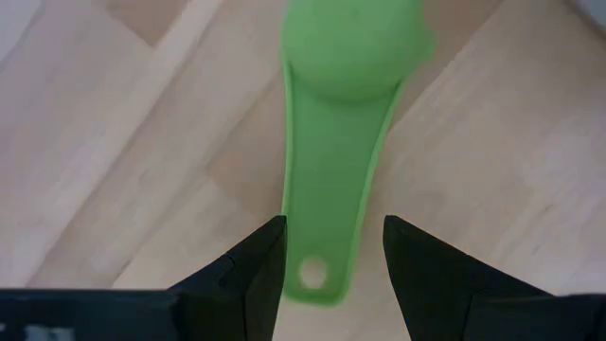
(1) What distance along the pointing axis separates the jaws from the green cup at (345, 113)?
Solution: 15 millimetres along the approach axis.
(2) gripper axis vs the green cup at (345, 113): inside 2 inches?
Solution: yes
